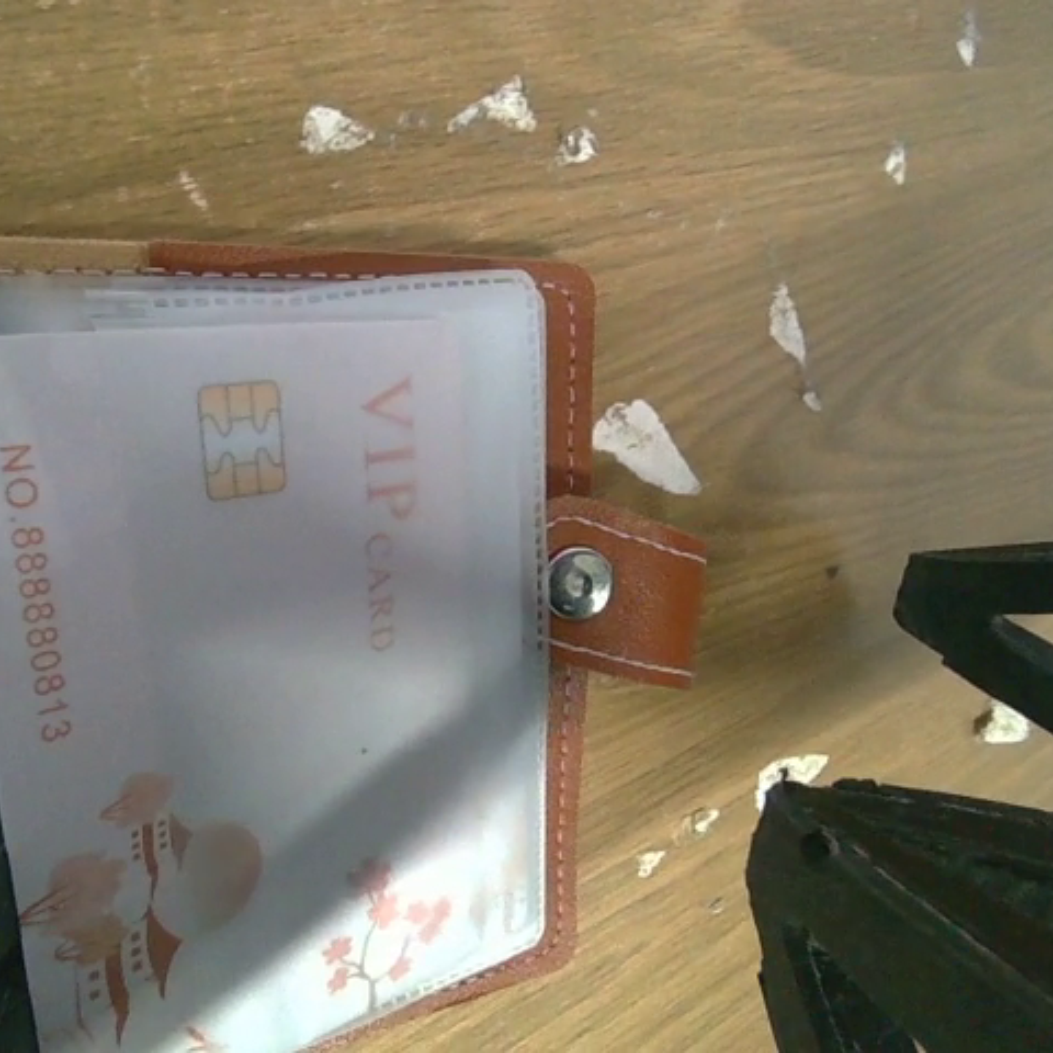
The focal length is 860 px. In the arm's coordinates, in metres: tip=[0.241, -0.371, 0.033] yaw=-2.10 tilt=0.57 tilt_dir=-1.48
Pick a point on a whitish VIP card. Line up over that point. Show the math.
Whitish VIP card: at (255, 630)
Where the gripper would land: (381, 816)
Error right in the picture ≈ -0.016 m
Error up in the picture ≈ 0.025 m
Picture right, in the arm's axes = (cos(yaw), sin(yaw)) = (cos(-2.10), sin(-2.10)) = (-0.505, -0.863)
Picture up, in the arm's axes = (-sin(yaw), cos(yaw)) = (0.863, -0.505)
Move = error right × picture right + error up × picture up = -0.016 × (-0.505, -0.863) + 0.025 × (0.863, -0.505) = (0.030, 0.001) m
Goal = tip + move = (0.241, -0.371) + (0.030, 0.001) = (0.271, -0.370) m
Length of the move = √(0.030² + 0.001²) = 0.030 m
Lined up before moving (within 0.02 m)? 0.030 ≥ 0.02, so no
